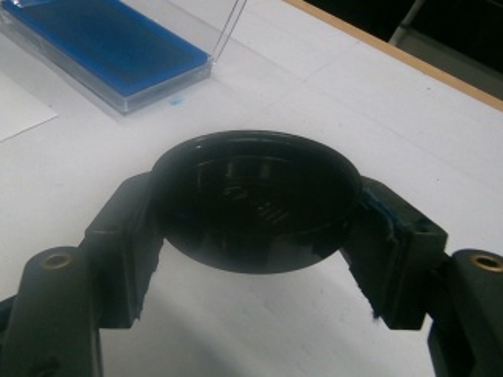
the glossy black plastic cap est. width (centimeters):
4.9
